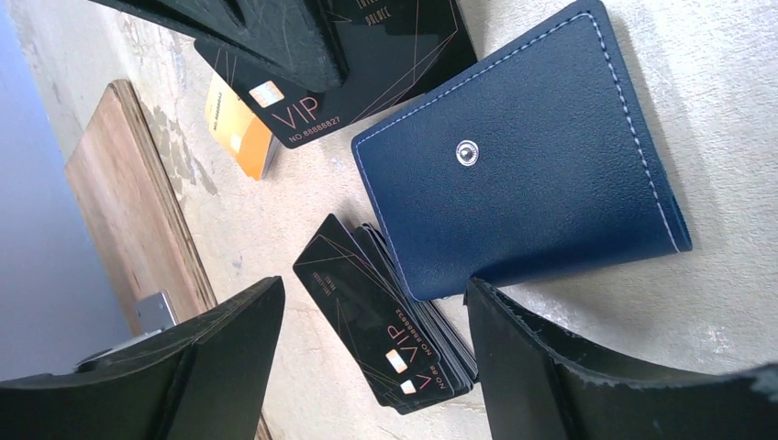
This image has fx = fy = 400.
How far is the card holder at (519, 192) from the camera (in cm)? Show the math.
Real size ≈ 9.8 cm
Edge pixels: (379, 220), (644, 121)
Apparent size = sqrt((644 - 379)^2 + (220 - 121)^2) = 283 px
Depth = focal length * real size / apparent size = 400 * 9.8 / 283 = 13.9 cm
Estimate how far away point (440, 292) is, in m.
0.16
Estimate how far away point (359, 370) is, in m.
0.23
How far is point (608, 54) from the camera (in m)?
0.10
